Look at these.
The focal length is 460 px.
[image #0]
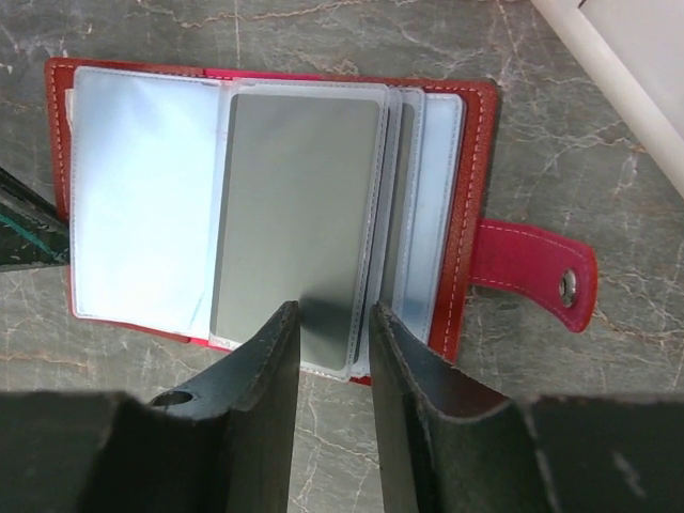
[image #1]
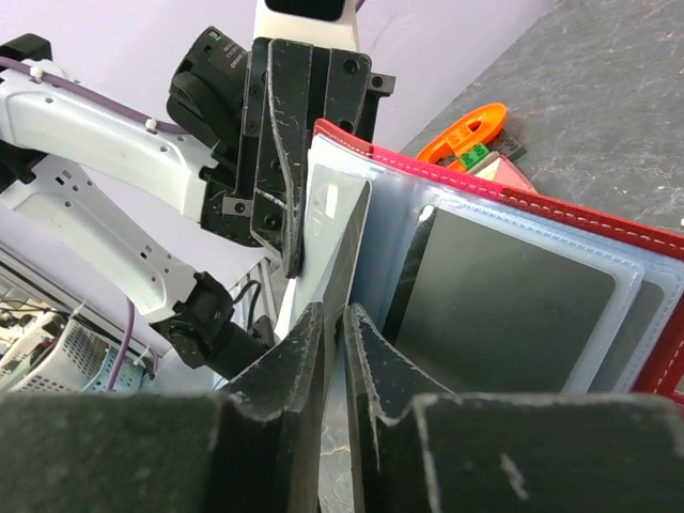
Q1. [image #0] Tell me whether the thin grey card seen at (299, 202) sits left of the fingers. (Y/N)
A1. Y

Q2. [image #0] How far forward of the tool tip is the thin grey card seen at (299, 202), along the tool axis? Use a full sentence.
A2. For the fingertips to be even with the thin grey card seen at (299, 202), the arm must advance 0.03 meters.

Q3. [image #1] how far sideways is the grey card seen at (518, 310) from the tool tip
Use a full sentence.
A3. Measured sideways from the fingers, the position of the grey card seen at (518, 310) is 0.05 meters to the right.

